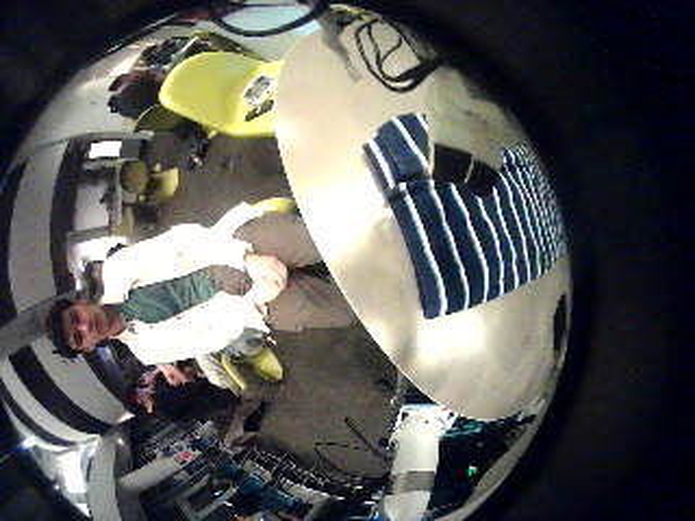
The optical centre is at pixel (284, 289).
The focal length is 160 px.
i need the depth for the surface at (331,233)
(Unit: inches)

Around 7.1in.

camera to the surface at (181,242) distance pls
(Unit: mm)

Around 511mm.

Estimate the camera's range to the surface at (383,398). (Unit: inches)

Around 38.3in.

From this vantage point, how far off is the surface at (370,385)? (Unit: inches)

Around 40.0in.

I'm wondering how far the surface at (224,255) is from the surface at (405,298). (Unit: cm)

Around 48.5cm.

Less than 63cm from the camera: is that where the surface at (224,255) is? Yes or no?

Yes.

